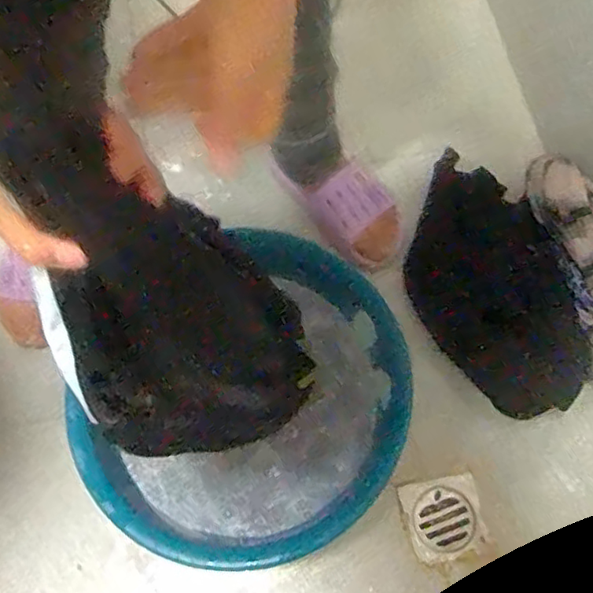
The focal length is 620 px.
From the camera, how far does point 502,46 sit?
96.5cm

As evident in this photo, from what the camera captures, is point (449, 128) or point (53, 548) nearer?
point (53, 548)

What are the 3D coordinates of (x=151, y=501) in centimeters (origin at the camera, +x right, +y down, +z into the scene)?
(-16.2, 22.9, 69.7)

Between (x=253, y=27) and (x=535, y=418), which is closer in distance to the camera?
(x=253, y=27)

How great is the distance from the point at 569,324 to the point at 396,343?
0.218 metres

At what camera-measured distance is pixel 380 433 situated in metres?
0.695

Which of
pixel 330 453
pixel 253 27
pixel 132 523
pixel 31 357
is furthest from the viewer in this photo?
pixel 31 357

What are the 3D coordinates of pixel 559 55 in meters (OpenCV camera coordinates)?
(0.353, -0.323, 0.837)

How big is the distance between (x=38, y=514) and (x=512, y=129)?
841 millimetres

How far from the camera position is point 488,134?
90.3 centimetres

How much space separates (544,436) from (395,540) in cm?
23.1

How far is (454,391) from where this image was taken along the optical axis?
80.2 cm

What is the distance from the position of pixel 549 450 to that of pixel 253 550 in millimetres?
389

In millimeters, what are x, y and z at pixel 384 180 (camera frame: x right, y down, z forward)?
(128, -167, 900)

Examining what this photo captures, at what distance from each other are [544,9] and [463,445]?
0.601 meters

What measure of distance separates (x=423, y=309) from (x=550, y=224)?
7.44 inches

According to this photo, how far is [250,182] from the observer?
3.018 feet

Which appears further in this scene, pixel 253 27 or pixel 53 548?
pixel 53 548

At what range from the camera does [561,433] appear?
31.16 inches

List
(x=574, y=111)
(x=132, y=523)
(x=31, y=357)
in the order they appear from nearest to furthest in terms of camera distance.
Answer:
(x=132, y=523) → (x=574, y=111) → (x=31, y=357)

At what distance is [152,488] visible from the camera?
2.310 feet

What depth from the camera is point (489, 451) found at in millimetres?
784

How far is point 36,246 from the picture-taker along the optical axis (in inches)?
13.64
